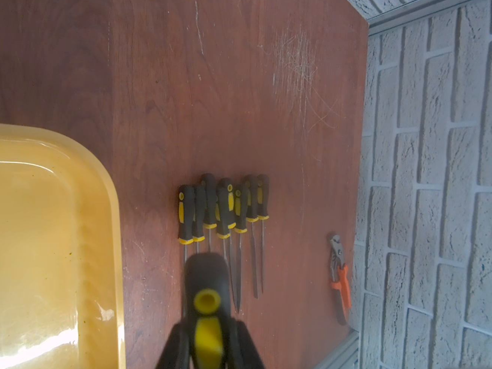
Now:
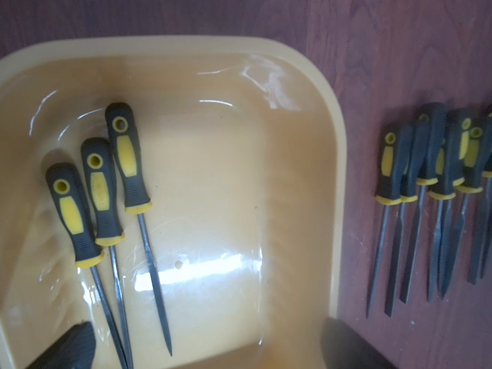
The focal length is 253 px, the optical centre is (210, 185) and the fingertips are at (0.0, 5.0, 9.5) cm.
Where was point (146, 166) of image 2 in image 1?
out of view
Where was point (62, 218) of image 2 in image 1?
out of view
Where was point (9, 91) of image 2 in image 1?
out of view
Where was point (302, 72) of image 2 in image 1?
[84, 159]
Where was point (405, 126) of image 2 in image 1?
[189, 188]
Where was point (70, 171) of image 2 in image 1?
out of view
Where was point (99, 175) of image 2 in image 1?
out of view
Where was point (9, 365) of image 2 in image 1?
out of view
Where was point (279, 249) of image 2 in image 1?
[91, 289]
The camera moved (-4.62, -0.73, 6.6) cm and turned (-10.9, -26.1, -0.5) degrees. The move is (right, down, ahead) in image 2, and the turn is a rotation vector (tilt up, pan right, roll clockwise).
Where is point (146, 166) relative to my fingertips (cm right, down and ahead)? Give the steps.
In image 1: out of view, so can't triangulate
Estimated depth ≈ 16.5 cm
Right of the camera = (x - centre x) · depth / focal length = (146 - 210) · 16.5 / 253 = -4.2 cm
Down from the camera = (y - centre y) · depth / focal length = (166 - 185) · 16.5 / 253 = -1.2 cm
From the fingertips = (right, down, depth) - fingertips = (-4.2, -1.2, 16.5) - (0.0, 5.0, 9.5) = (-4.2, -6.2, 7.0) cm
Is that point where the fingertips would close? no
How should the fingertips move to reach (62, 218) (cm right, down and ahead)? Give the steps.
In image 1: out of view, so can't triangulate
Estimated depth ≈ 14.6 cm
Right of the camera = (x - centre x) · depth / focal length = (62 - 210) · 14.6 / 253 = -8.5 cm
Down from the camera = (y - centre y) · depth / focal length = (218 - 185) · 14.6 / 253 = 1.9 cm
From the fingertips = (right, down, depth) - fingertips = (-8.5, 1.9, 14.6) - (0.0, 5.0, 9.5) = (-8.5, -3.1, 5.1) cm
Is that point where the fingertips would close? no
